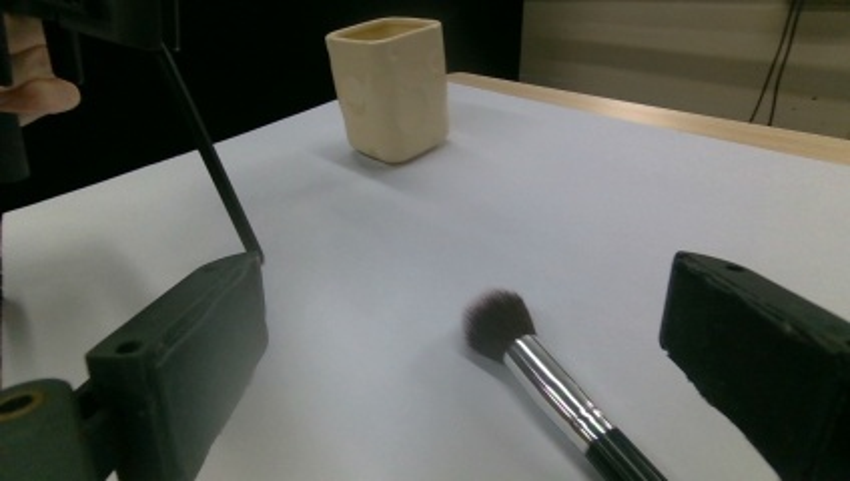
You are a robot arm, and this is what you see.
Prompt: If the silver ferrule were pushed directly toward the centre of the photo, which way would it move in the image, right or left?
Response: left

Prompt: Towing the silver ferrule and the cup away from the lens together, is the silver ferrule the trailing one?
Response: yes

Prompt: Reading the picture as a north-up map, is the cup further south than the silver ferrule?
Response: no

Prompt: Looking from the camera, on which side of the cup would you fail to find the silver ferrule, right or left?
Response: left

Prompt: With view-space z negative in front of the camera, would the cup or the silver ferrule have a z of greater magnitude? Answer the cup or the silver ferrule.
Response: the cup

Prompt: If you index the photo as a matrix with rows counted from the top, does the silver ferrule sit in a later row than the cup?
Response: yes

